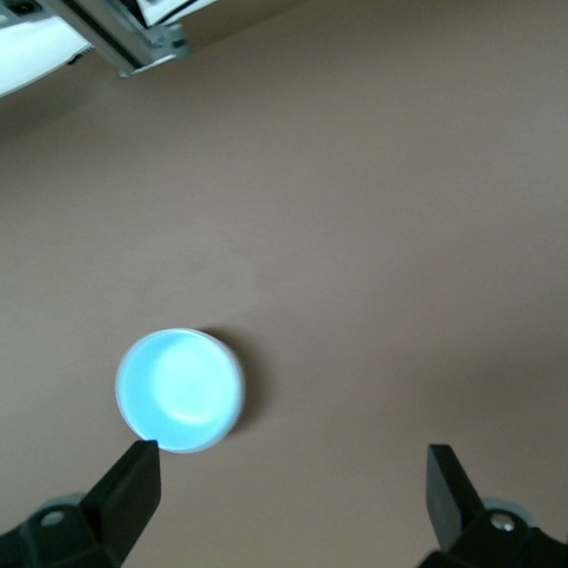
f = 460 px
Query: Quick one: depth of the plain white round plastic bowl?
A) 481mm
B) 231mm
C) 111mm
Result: A
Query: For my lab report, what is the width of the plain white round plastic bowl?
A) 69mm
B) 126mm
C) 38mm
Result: B
